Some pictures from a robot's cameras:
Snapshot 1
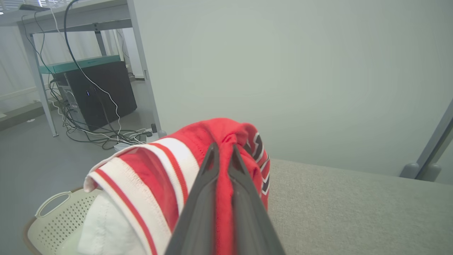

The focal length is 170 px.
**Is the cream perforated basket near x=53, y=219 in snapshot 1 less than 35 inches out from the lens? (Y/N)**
Y.

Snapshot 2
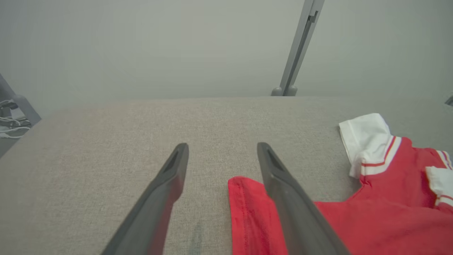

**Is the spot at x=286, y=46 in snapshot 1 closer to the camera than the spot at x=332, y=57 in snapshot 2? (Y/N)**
Y.

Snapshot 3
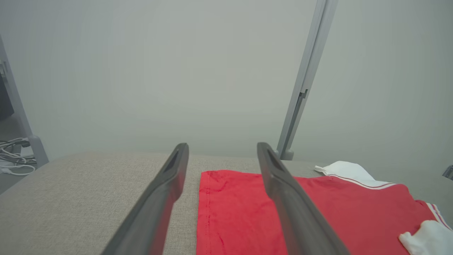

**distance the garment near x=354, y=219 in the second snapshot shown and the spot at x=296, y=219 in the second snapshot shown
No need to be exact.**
6 inches.

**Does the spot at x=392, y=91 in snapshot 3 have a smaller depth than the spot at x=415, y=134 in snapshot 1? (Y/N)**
N.

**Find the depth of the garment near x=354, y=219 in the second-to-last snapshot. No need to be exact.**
7 inches.

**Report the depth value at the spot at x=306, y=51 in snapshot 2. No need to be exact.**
25 inches.

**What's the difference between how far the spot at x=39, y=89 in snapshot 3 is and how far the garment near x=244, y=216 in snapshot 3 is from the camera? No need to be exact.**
12 inches.

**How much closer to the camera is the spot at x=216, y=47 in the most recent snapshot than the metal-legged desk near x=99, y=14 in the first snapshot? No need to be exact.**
6 inches.

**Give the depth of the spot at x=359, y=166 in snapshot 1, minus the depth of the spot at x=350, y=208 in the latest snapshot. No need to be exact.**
12 inches.

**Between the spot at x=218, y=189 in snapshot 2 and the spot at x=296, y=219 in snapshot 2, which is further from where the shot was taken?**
The spot at x=218, y=189 in snapshot 2.

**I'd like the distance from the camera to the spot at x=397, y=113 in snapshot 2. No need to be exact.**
15 inches.

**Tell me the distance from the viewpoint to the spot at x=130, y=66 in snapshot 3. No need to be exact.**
22 inches.

